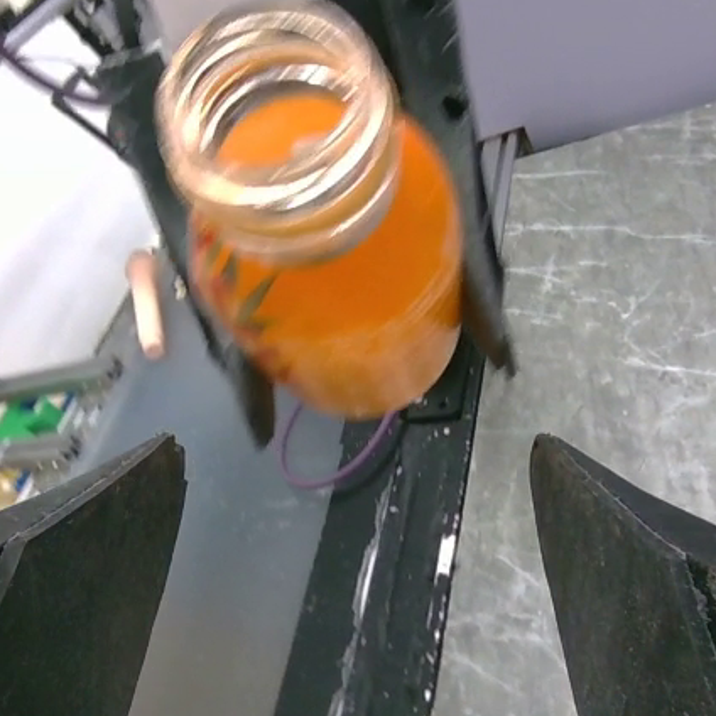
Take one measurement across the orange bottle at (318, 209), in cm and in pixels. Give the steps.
Actual size: about 5.5 cm
Edges: (194, 238), (451, 180)
Apparent size = sqrt((451 - 194)^2 + (238 - 180)^2) = 263 px
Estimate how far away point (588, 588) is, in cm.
10.5
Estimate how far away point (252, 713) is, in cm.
47.0
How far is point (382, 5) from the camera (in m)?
0.195
